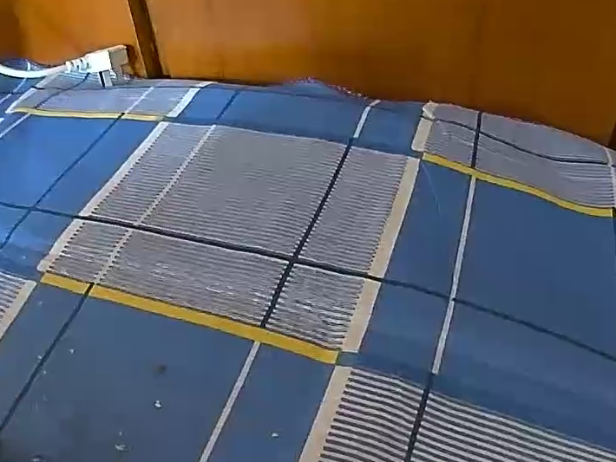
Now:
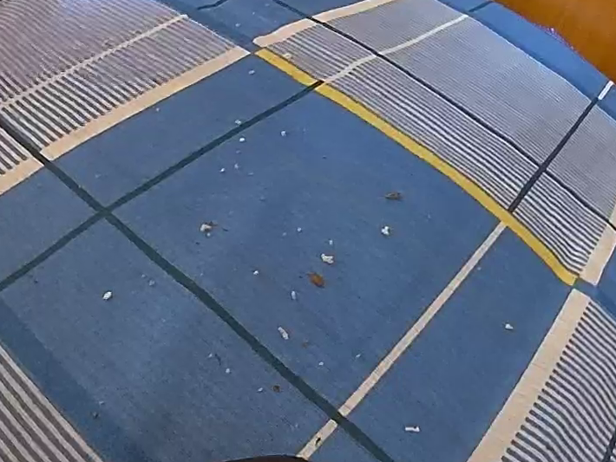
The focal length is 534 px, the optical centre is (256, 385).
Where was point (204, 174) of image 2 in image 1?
[25, 416]
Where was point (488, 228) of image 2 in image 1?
[244, 354]
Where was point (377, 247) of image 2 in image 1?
[155, 420]
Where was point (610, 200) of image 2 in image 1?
[370, 249]
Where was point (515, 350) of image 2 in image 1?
[283, 453]
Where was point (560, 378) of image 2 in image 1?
[328, 459]
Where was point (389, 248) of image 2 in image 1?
[164, 416]
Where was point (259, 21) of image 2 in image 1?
[39, 244]
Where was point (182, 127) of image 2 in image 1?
[3, 381]
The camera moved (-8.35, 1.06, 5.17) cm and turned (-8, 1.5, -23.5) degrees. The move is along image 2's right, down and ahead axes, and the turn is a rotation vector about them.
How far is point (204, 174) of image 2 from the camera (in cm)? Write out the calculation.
Match in image 1: (25, 416)
Lens distortion: too large to triangulate
Depth ~ 17.0 cm
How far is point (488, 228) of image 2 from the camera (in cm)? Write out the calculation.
Match in image 1: (244, 354)
Lens distortion: too large to triangulate
Depth ~ 17.7 cm
